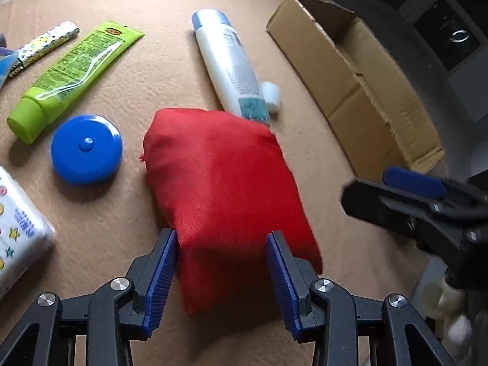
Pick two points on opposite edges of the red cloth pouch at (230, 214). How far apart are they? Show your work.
True span: about 10.9 cm
Endpoints: (196, 109), (253, 283)
Span in the image = sqrt((253 - 196)^2 + (283 - 109)^2) = 183 px
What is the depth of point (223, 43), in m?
0.218
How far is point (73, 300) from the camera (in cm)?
6.9
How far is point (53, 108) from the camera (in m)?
0.145
